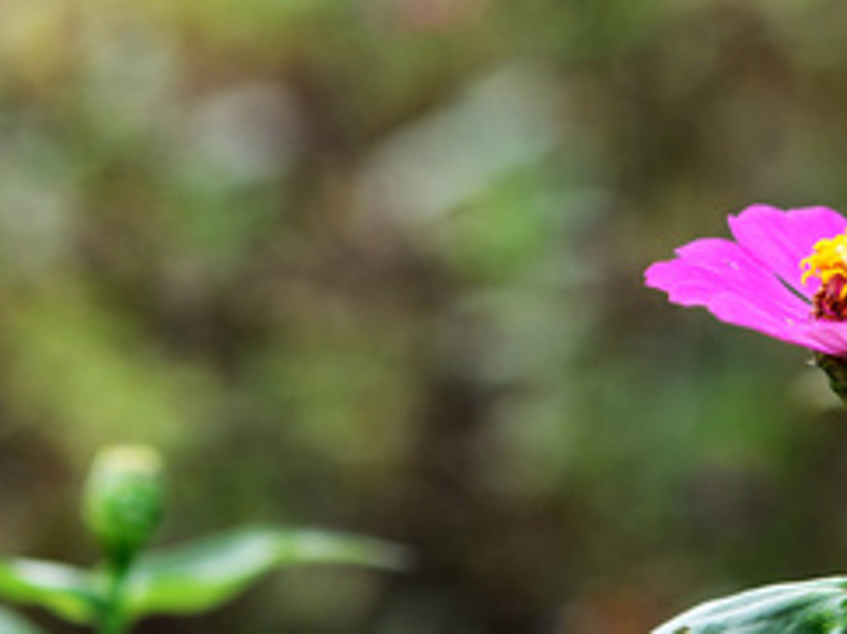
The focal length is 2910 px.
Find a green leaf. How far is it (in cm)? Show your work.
Pixel: (239, 565)
Opposite edges: (127, 586), (400, 548)
Size in pixels = √((400 − 127)² + (586 − 548)²) = 276 px
Real size ≈ 3.7 cm
Depth = focal length × real size / size in pixels = 2910 × 3.7 / 276 = 39.0 cm
